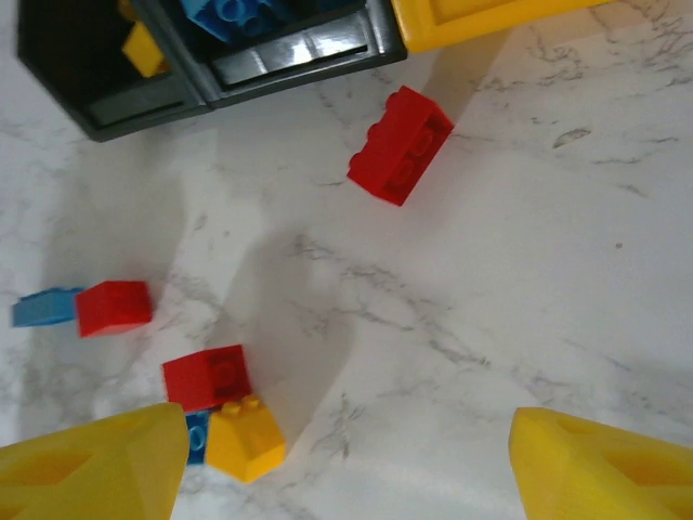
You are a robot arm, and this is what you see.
> Which way, right or left in the camera's view, would the yellow brick at pixel 246,439 move if kicked on the side turned away from the loose red brick at pixel 401,144?
Right
> Sliding a ruler held flat across the picture from its bottom edge upward, which of the loose red brick at pixel 401,144 or the yellow brick at pixel 246,439 does the ruler reach first?
The yellow brick
> Quick one: tapping the loose red brick at pixel 401,144 to move it farther from the yellow brick at pixel 246,439. left or right side, as seen in the image?
Left
